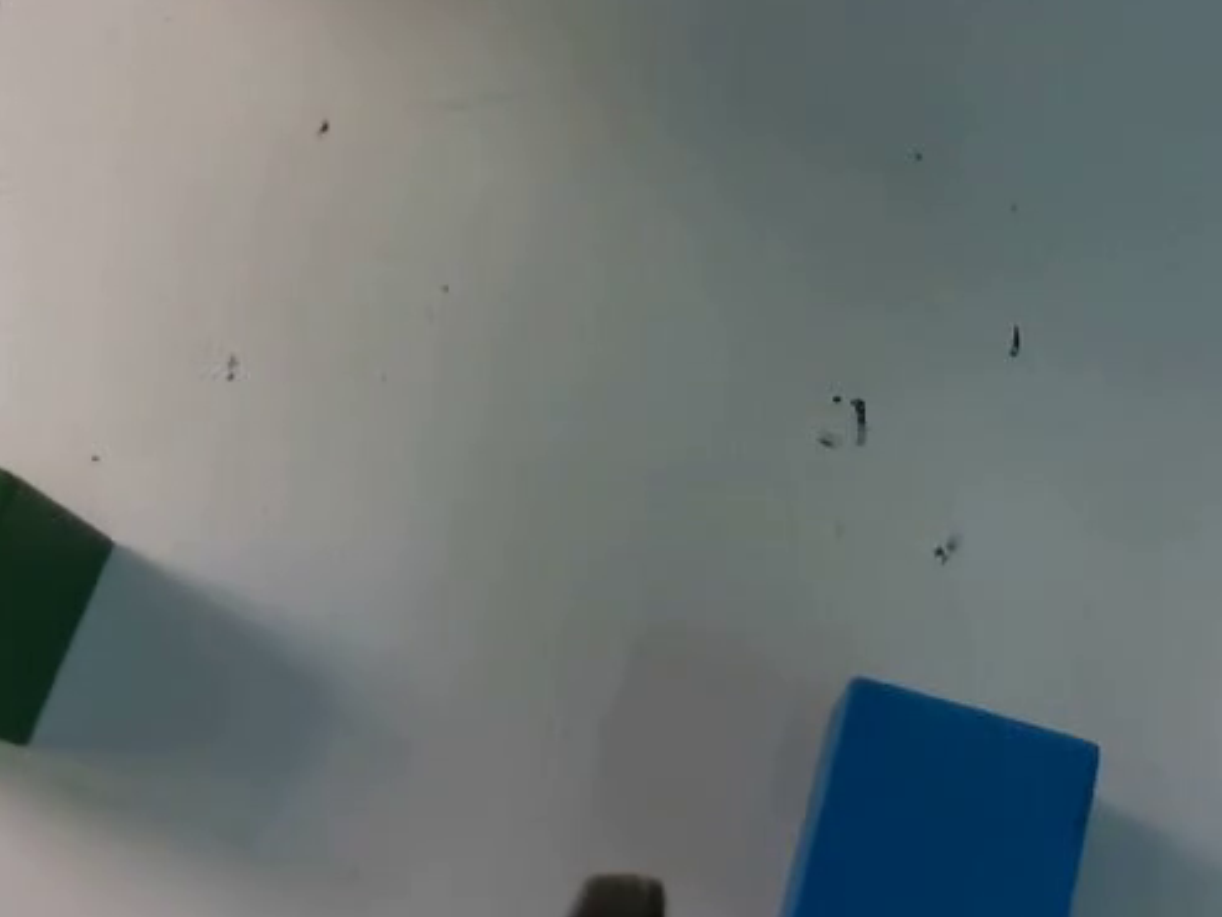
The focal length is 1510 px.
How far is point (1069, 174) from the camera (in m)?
0.369
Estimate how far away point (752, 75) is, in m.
0.376
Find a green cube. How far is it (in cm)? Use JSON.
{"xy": [8, 596], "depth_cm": 30.4}
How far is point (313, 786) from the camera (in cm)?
32.8
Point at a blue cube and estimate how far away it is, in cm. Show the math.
Position in the image: (943, 841)
Endpoints: (809, 809), (1078, 878)
Span in the image = sqrt((1078 - 809)^2 + (878 - 809)^2) = 278 px
True span ≈ 5.0 cm
Depth = focal length * true span / span in the image = 1510 * 5.0 / 278 = 27.2 cm
